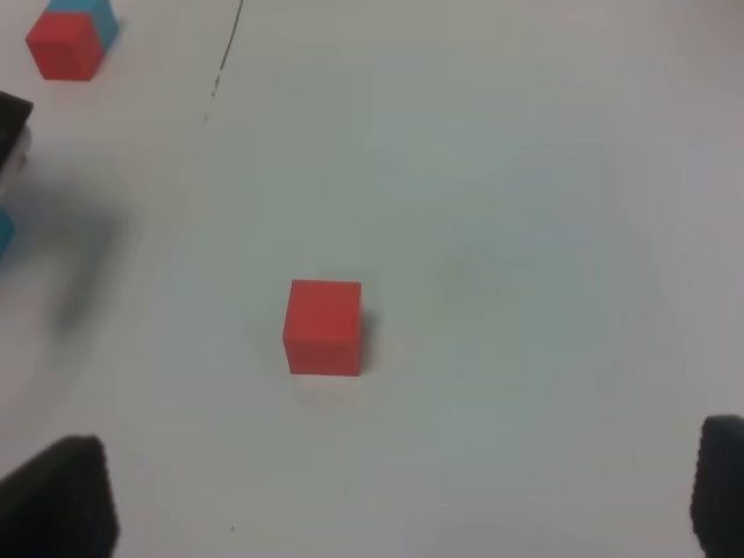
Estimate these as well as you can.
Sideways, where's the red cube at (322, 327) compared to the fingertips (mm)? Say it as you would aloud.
Twenty-three millimetres to the left
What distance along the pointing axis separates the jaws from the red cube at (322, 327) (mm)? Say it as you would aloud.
Two hundred forty-six millimetres
